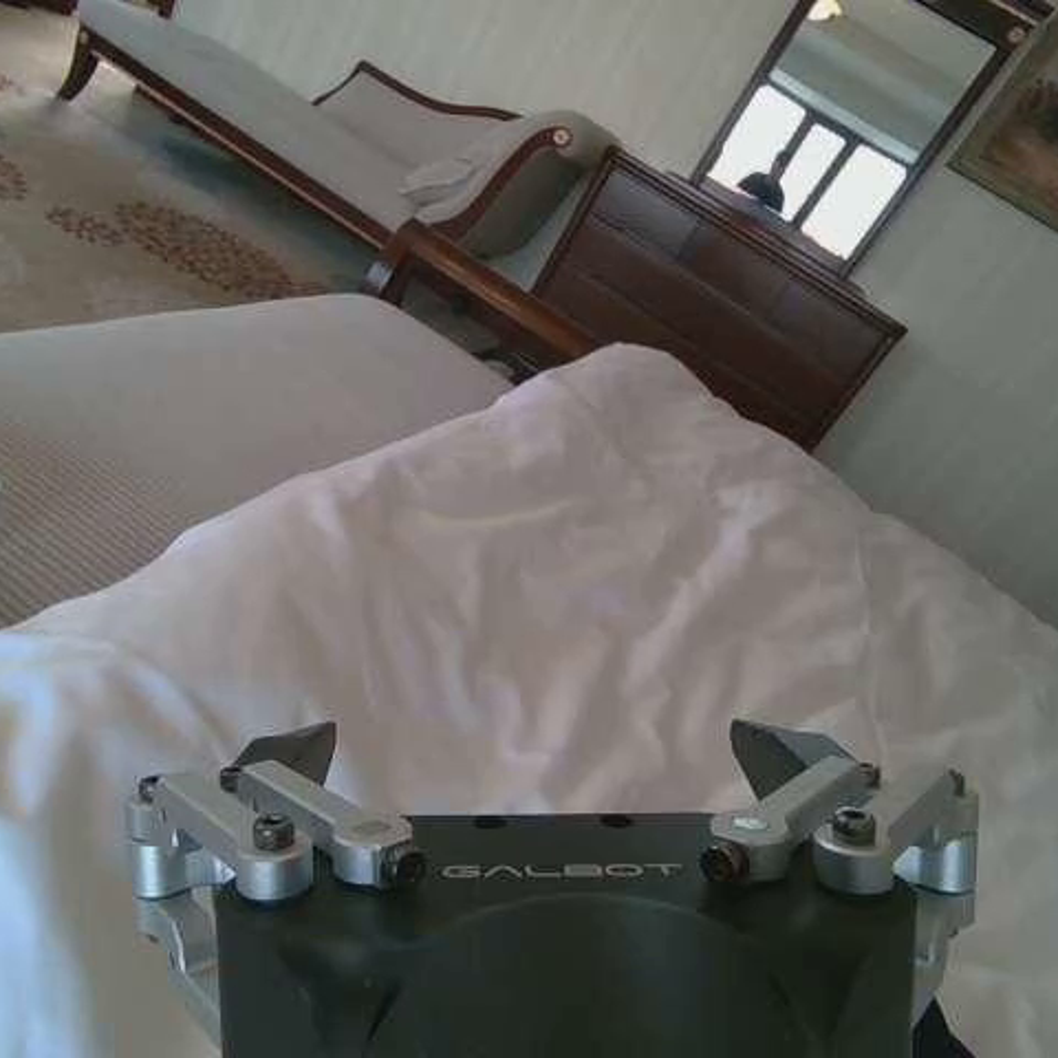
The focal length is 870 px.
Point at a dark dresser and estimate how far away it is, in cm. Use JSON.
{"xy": [664, 265], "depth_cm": 291.4}
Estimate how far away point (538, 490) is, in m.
0.776
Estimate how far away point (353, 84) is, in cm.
341.1
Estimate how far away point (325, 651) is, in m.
0.438
